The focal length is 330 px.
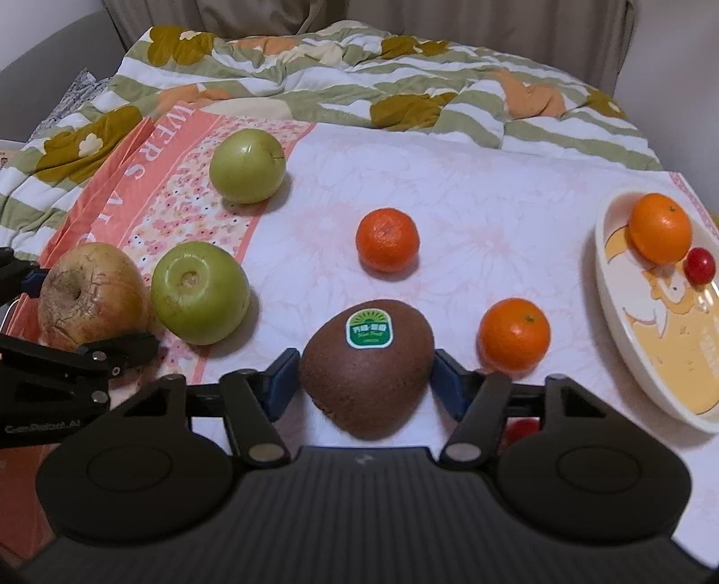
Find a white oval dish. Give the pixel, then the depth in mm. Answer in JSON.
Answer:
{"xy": [629, 341], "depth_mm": 132}

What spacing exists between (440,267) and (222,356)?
138 millimetres

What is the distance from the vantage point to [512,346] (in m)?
0.144

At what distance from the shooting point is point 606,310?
157 millimetres

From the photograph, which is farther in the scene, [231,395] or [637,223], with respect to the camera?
[637,223]

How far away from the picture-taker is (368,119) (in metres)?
0.617

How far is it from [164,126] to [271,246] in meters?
0.235

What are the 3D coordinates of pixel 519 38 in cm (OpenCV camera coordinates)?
(63.0, -95.7, 98.9)

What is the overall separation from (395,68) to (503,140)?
379 mm

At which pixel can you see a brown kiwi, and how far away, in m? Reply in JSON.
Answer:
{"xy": [367, 363], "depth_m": 0.116}

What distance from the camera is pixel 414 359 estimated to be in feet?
0.398

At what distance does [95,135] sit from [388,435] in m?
0.962

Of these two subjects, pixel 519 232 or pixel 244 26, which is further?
pixel 244 26

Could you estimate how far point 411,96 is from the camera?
25.83 inches

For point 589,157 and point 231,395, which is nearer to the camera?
point 231,395

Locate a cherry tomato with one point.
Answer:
(699, 265)

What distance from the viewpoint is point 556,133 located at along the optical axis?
2.118 ft

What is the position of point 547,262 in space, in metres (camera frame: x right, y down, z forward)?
(0.123, -0.009, 0.201)

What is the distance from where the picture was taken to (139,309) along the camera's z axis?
0.492ft

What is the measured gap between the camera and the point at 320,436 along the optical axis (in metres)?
0.147
